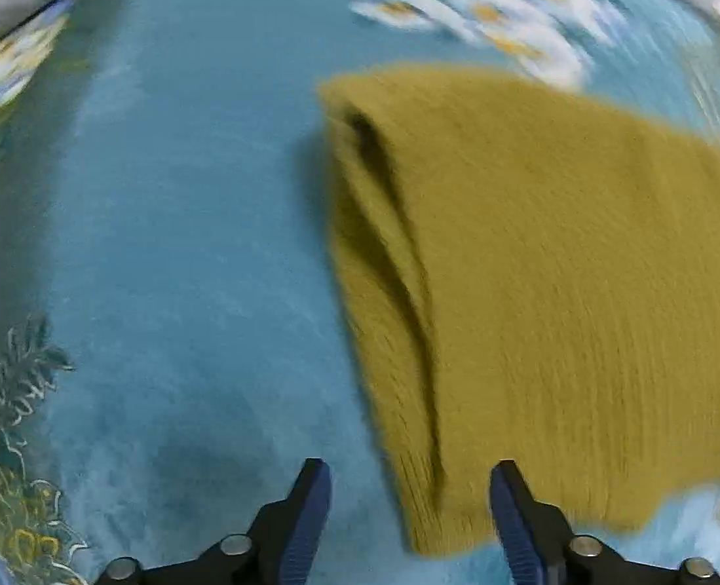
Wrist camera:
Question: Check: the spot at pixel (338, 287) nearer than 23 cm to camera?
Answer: Yes.

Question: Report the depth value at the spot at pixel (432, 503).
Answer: The spot at pixel (432, 503) lies at roughly 16.7 cm from the camera.

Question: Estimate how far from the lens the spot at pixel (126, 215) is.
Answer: The depth of the spot at pixel (126, 215) is 19.3 cm.

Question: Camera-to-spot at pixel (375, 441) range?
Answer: Relative to the camera, the spot at pixel (375, 441) sits at a depth of 17.8 cm.

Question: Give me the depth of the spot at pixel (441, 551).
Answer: The spot at pixel (441, 551) sits 16.9 cm from the camera.

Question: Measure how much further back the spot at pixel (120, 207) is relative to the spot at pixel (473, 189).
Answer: In this image, the spot at pixel (120, 207) is behind the spot at pixel (473, 189) by roughly 2.7 cm.

